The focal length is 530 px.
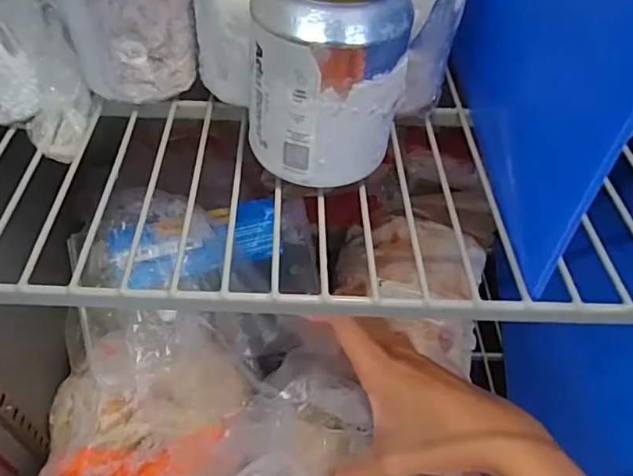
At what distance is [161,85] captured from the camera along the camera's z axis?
270 mm

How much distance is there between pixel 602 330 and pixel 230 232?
0.967 feet

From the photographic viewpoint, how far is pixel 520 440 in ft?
1.035

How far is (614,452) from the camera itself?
38.2 centimetres

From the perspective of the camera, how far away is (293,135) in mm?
221

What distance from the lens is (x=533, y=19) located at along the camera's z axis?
261 mm

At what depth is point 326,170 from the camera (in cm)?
23.2

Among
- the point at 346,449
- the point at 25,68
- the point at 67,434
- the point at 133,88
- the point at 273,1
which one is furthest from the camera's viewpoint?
the point at 67,434

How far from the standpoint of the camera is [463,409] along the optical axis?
0.326 metres

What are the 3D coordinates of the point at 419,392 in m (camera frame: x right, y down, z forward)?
(0.063, 0.095, 0.334)

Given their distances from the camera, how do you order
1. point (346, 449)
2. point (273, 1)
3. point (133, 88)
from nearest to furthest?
1. point (273, 1)
2. point (133, 88)
3. point (346, 449)

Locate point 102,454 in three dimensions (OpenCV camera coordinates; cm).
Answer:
(-15.8, 15.9, 38.1)

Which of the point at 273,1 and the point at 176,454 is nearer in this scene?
the point at 273,1

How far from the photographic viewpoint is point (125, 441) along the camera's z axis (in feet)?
1.284

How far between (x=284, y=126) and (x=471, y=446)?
8.80 inches

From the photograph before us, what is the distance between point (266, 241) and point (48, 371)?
21.7 cm

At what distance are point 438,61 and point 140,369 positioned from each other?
30.0 centimetres

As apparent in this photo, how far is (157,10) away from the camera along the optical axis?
24.2cm

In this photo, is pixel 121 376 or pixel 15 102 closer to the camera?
pixel 15 102

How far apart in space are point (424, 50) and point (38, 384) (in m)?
0.396

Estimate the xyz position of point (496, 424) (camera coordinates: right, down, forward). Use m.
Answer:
(0.105, 0.109, 0.320)

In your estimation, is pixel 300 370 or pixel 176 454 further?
pixel 300 370

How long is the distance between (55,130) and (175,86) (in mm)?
67
